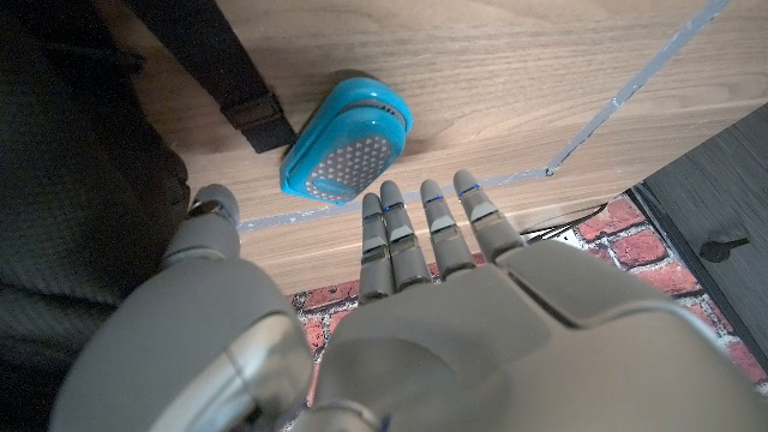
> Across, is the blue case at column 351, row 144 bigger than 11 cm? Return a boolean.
False
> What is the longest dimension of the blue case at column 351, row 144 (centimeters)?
7.8 cm or so.
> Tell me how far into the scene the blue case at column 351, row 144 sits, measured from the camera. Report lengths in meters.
Around 0.140 m.
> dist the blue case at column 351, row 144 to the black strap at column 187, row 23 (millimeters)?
Approximately 78 mm.
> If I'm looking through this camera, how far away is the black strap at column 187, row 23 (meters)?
I'd say 0.105 m.
